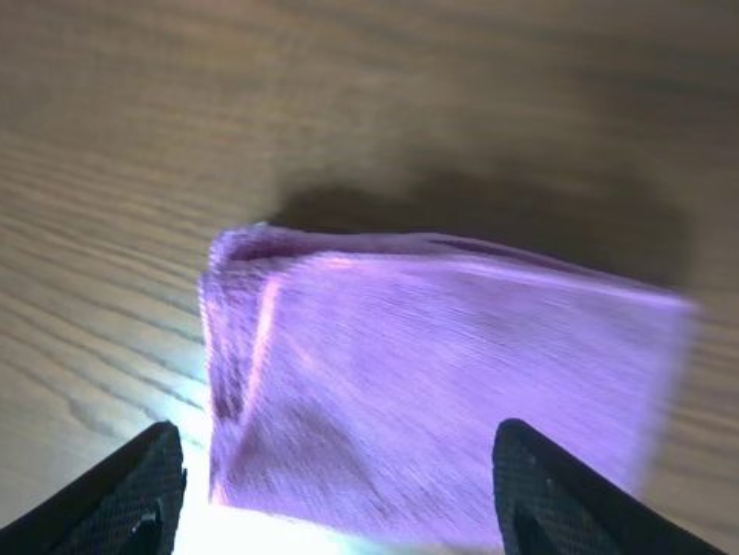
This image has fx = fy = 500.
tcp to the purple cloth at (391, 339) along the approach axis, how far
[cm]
The purple cloth at (391, 339): 6.5 cm.

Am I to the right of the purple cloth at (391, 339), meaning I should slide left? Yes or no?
no

